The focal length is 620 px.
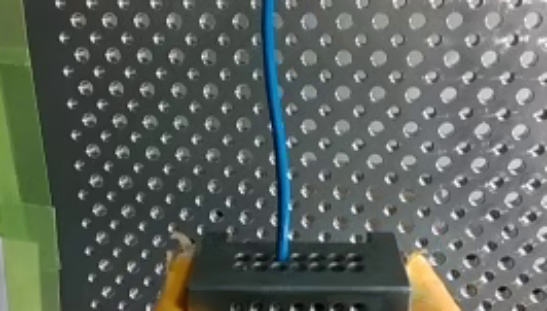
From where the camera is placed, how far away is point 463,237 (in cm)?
37.0

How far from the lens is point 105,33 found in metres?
0.380

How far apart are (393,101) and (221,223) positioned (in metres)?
0.134

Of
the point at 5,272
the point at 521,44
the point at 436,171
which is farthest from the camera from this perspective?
the point at 5,272

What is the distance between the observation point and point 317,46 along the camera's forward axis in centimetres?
35.8

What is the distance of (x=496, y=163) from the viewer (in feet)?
1.167

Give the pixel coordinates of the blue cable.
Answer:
(274,83)

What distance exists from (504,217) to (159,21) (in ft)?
0.769

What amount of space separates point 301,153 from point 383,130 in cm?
5.1

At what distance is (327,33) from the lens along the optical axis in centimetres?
35.6

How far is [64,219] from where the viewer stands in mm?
420

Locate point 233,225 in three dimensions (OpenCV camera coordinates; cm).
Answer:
(-2.6, 4.5, 39.7)

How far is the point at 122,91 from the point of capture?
1.280ft

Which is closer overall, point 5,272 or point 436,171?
point 436,171

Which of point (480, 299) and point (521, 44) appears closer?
point (521, 44)

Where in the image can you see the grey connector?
[303,299]

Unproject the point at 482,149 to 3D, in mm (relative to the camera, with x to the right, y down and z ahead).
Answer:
(120, -4, 355)

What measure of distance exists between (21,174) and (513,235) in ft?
1.040

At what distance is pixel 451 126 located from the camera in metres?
0.356
